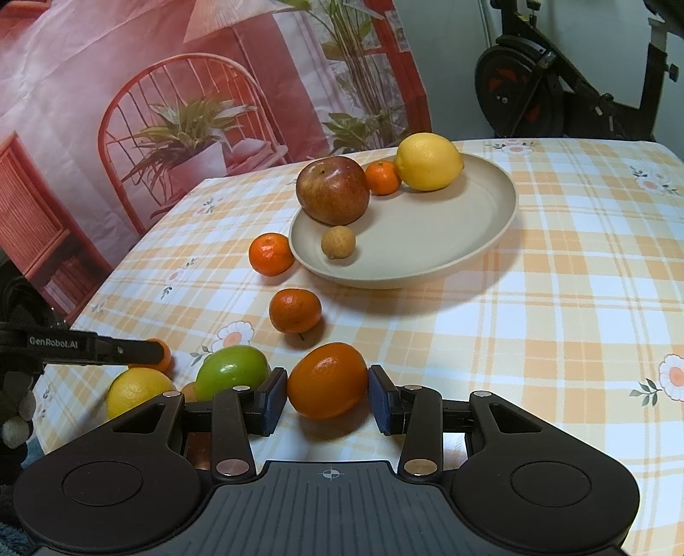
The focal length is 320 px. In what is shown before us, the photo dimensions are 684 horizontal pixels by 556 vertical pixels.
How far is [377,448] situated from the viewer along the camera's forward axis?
0.15 m

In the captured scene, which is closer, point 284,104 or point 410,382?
point 410,382

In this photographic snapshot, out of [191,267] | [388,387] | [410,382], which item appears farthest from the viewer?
[191,267]

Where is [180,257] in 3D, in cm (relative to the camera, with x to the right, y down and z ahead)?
(-20.1, -5.7, 39.9)

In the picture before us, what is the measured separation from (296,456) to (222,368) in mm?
64

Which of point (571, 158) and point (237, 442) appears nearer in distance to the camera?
point (237, 442)

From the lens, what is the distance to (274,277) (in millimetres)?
282

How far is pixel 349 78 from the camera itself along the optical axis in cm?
71.6

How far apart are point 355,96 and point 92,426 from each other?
915 millimetres

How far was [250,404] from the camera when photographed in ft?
0.33

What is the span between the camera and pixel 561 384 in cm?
12.9

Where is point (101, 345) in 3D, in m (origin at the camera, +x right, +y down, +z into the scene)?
(-0.154, 0.031, 0.176)

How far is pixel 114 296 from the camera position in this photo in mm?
409

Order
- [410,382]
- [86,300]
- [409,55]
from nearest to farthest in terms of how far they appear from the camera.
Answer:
[410,382] → [86,300] → [409,55]

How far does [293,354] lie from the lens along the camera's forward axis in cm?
21.4

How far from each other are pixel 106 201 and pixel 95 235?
0.09 meters

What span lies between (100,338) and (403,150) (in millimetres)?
287

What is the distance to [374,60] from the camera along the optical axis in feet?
2.33

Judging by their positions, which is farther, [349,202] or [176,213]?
[176,213]

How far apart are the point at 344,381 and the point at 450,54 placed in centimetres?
151.0

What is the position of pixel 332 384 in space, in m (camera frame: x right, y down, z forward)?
(0.002, 0.036, 0.130)

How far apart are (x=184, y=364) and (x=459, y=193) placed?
285 mm

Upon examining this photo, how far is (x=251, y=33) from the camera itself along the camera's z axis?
539mm
